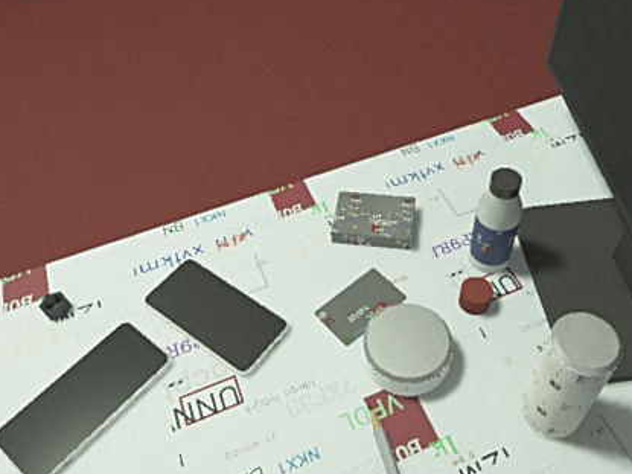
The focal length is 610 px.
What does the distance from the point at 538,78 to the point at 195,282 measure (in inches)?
58.79

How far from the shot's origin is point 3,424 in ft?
1.92

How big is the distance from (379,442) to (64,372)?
1.025 ft

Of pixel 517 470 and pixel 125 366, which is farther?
pixel 125 366

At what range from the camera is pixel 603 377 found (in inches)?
17.27

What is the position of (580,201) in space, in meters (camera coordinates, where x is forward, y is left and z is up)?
(0.688, -0.308, 0.041)

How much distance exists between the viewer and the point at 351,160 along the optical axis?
1.65 m

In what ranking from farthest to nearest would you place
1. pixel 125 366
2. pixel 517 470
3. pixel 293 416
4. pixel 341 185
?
pixel 341 185, pixel 125 366, pixel 293 416, pixel 517 470

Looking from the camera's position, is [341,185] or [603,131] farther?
[341,185]

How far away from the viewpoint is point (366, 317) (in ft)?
2.06

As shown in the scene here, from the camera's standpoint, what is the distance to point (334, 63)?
1.93 meters

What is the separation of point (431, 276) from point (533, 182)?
19.2cm

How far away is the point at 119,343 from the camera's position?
62.8cm

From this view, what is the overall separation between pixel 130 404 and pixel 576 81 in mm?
572

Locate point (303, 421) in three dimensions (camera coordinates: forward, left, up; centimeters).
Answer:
(56.9, 1.0, -17.0)

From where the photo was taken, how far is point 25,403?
1.989 feet

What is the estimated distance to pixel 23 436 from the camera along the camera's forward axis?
1.892 feet
